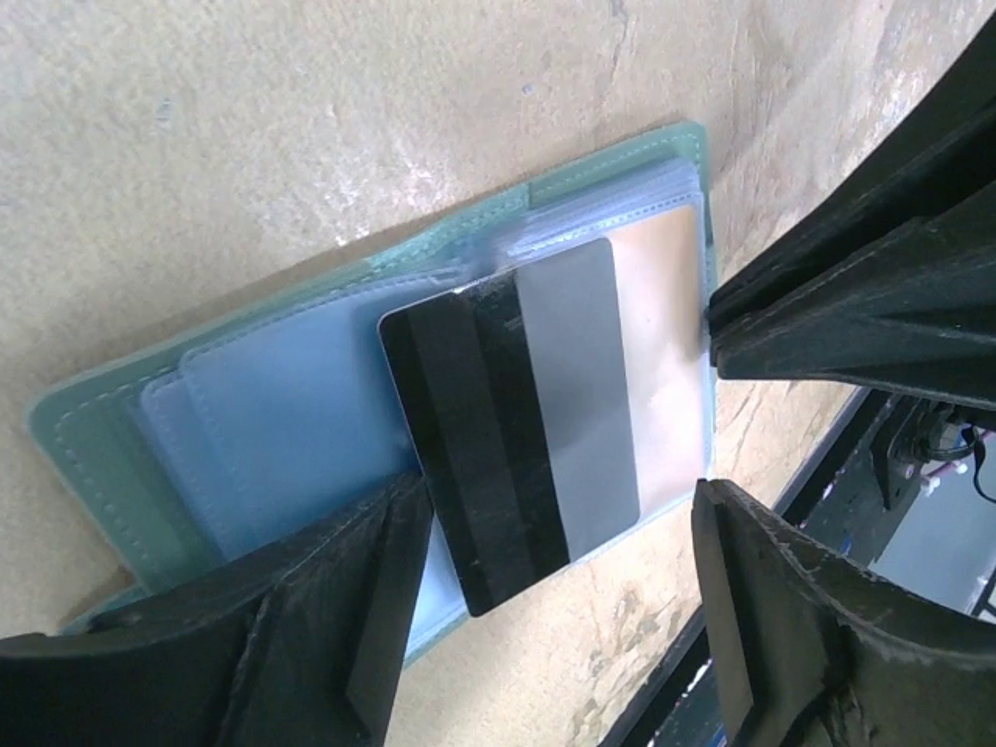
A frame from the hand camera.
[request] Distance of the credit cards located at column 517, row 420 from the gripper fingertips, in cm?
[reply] 1.9
